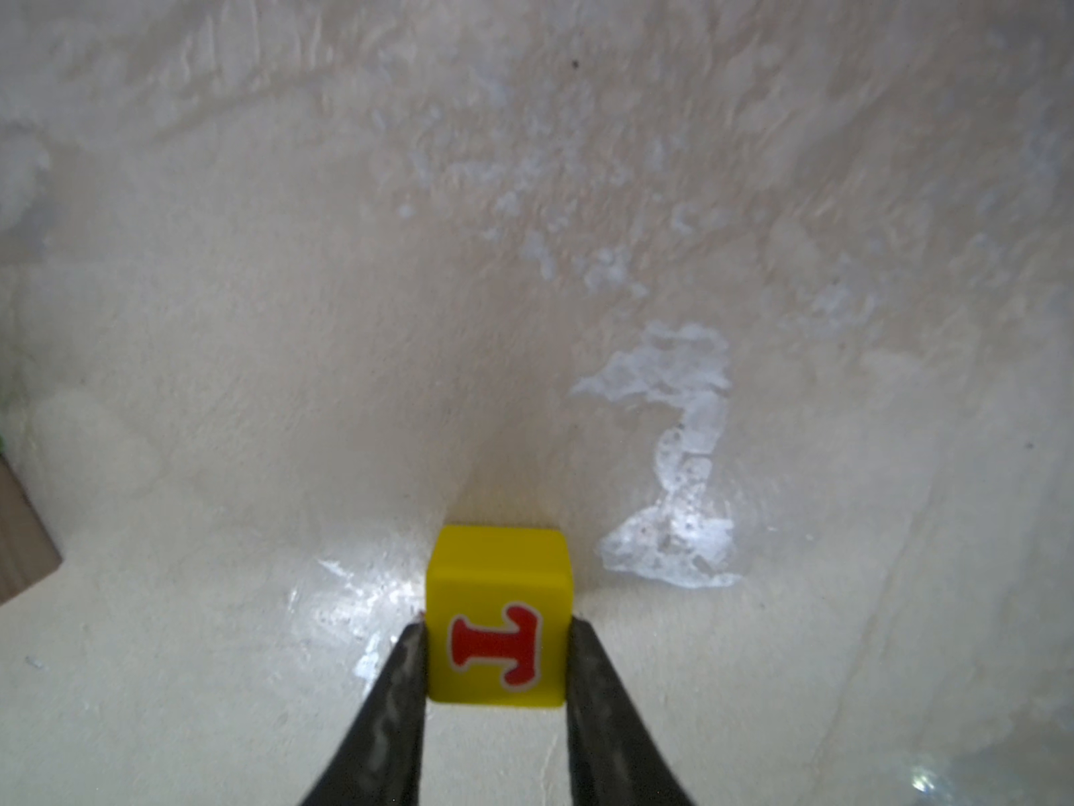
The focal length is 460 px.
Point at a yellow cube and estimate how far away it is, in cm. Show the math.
Position in the image: (501, 583)
Edges: (425, 612), (570, 619)
Apparent size = sqrt((570 - 425)^2 + (619 - 612)^2) = 145 px
Actual size ≈ 2.8 cm
Depth = focal length * actual size / apparent size = 460 * 2.8 / 145 = 8.9 cm
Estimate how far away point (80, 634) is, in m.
0.118
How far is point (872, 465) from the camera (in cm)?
9.9
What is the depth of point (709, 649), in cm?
11.1
